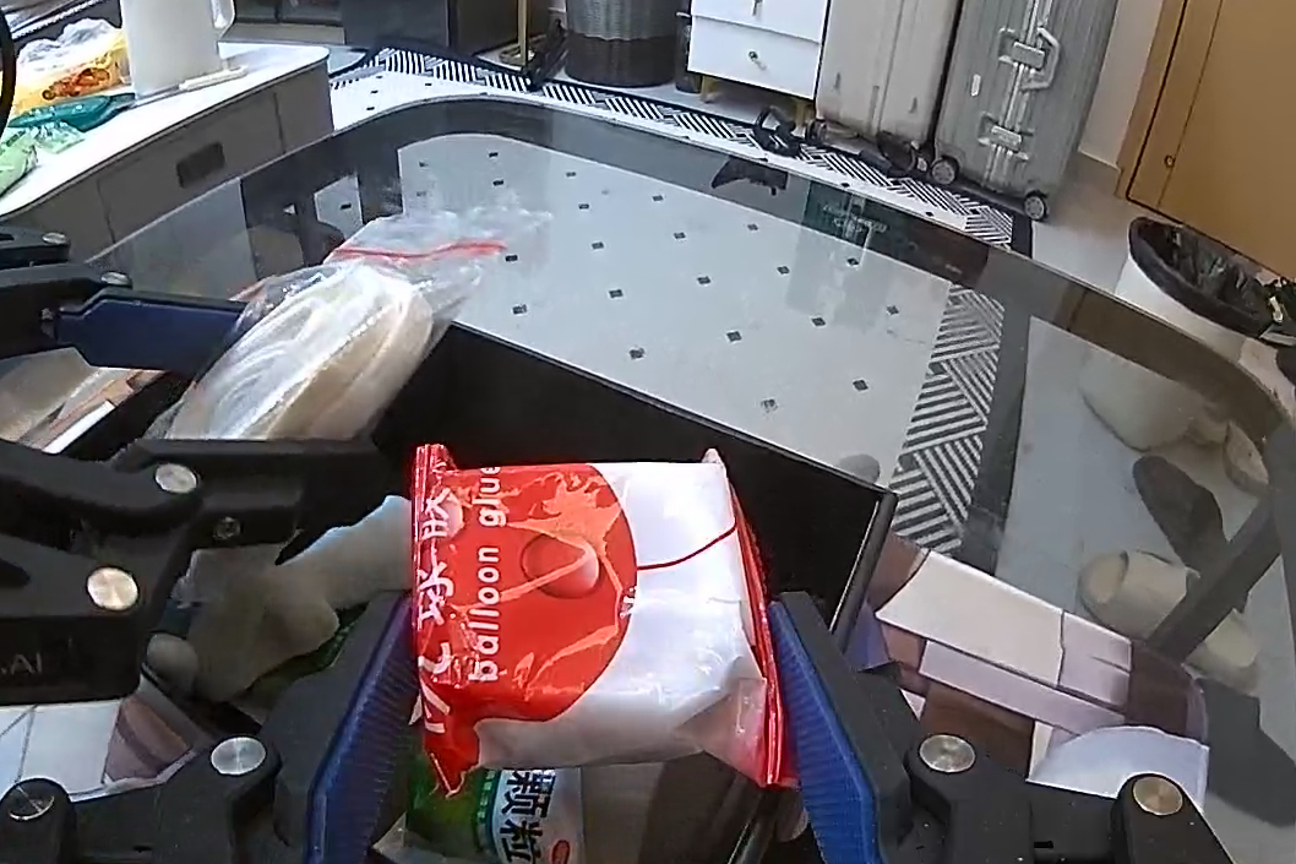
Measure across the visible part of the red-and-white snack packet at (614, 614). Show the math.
True span: about 5.1 cm
Opposite edges: (413, 619), (766, 612)
Span in the image = sqrt((766 - 413)^2 + (619 - 612)^2) = 353 px
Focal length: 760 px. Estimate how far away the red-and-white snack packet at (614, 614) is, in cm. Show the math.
Distance = focal length * true span / span in the image = 760 * 5.1 / 353 = 11.0 cm
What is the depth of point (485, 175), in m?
0.46
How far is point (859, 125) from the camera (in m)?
1.66
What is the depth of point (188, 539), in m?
0.11
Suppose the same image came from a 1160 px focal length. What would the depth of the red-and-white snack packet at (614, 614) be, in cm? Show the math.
Distance = focal length * true span / span in the image = 1160 * 5.1 / 353 = 16.8 cm
